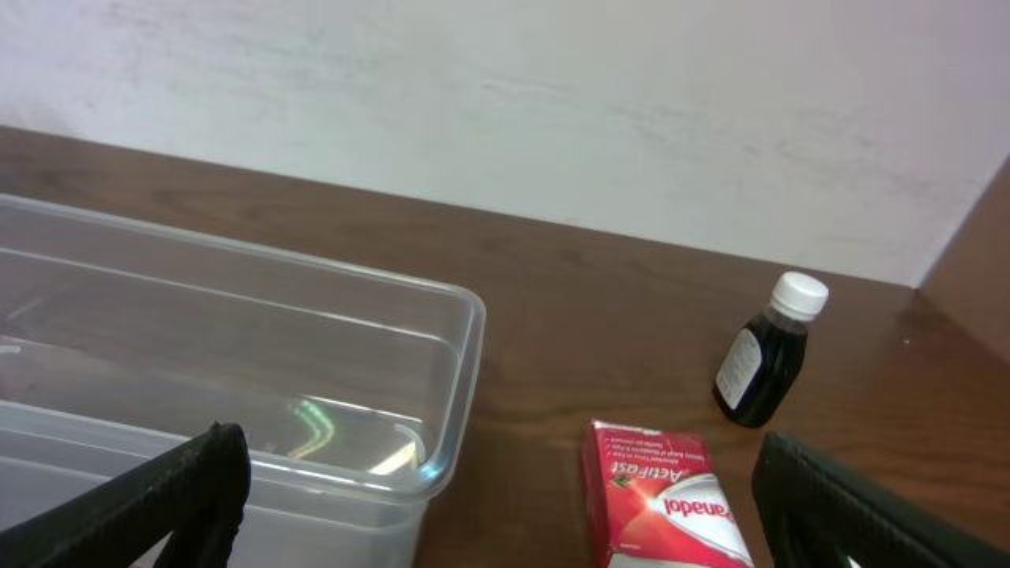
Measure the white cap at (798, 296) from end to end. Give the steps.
Physical span ≈ 2.9 cm
Edges: (789, 316), (809, 276)
Span in pixels = √((809 − 789)² + (316 − 276)²) = 45 px
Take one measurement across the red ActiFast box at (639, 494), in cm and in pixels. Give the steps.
Physical span ≈ 6.9 cm
Edges: (587, 494), (723, 494)
Span in pixels = 723 − 587 = 136 px
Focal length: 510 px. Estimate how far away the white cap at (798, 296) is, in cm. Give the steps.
Distance from the camera = focal length × physical span ÷ span in pixels = 510 × 2.9 ÷ 45 = 32.9 cm
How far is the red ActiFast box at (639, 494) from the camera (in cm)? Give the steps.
Distance from the camera = focal length × physical span ÷ span in pixels = 510 × 6.9 ÷ 136 = 25.9 cm
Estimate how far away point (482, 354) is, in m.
0.386
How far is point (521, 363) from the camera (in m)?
0.385
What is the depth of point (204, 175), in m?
0.561
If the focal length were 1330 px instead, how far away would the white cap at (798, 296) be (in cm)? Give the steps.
Distance from the camera = focal length × physical span ÷ span in pixels = 1330 × 2.9 ÷ 45 = 85.7 cm
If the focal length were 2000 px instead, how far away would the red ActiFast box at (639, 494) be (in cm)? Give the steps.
Distance from the camera = focal length × physical span ÷ span in pixels = 2000 × 6.9 ÷ 136 = 101.5 cm
